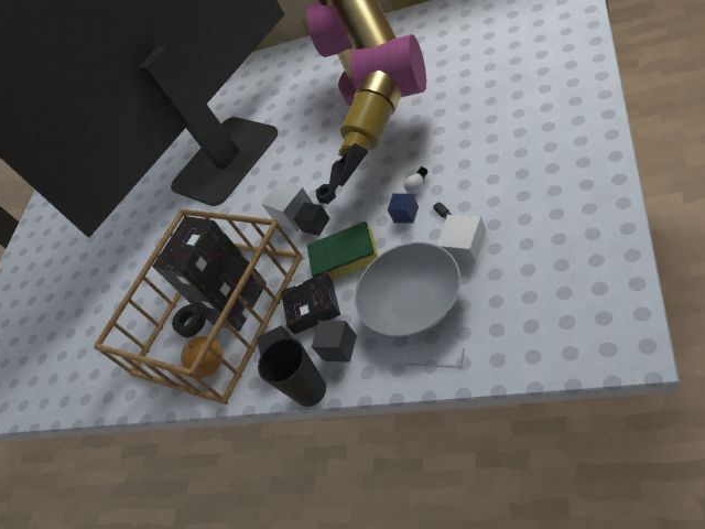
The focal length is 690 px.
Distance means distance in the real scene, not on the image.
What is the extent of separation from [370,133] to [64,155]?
52.5cm

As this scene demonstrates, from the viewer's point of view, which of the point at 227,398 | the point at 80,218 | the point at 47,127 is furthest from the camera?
the point at 80,218

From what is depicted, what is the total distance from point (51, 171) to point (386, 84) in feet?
1.922

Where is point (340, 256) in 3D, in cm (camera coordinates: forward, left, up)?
(112.8, 1.9, 1.3)

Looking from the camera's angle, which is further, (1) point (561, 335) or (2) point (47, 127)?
(2) point (47, 127)

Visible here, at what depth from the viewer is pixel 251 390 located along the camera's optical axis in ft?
3.533

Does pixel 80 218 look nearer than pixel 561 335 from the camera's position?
No

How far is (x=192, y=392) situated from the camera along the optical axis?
1.107 meters

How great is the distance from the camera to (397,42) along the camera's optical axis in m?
1.166

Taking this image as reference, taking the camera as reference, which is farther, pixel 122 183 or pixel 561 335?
pixel 122 183

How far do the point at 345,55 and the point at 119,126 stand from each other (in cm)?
43.7

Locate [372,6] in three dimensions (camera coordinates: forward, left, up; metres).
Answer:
(1.202, -0.036, 0.450)

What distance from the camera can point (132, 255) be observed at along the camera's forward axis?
1.389 m

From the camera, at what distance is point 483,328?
38.70 inches

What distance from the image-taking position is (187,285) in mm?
1068

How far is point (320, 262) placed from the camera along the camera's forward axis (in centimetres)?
113.7

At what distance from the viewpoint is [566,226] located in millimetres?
1030

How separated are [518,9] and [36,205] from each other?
117.1cm

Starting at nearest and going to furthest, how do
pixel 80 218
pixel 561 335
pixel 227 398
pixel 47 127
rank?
pixel 561 335, pixel 227 398, pixel 47 127, pixel 80 218

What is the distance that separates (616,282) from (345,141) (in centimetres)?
48.3

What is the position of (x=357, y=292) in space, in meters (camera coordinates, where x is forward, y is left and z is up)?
(1.053, -0.008, -0.043)

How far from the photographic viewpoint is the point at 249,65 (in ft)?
5.381

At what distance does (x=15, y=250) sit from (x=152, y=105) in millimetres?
546
